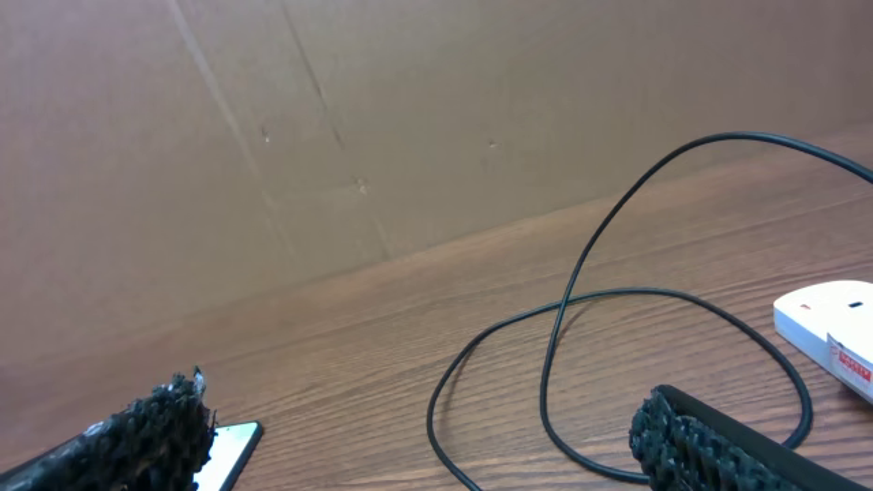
quick one: gripper goes right, does it move toward the phone near column 238, row 437?
A: No
B: Yes
A
From the phone near column 238, row 437, in which camera directions and by how much does the white adapter near column 823, row 314 lie? Left/right, up/down, forward/back please.
A: right by 16.8 inches, down by 5.2 inches, back by 4.9 inches
B: right by 16.8 inches, up by 5.2 inches, back by 4.9 inches
C: left by 16.8 inches, down by 5.2 inches, back by 4.9 inches
D: left by 16.8 inches, up by 5.2 inches, back by 4.9 inches
B
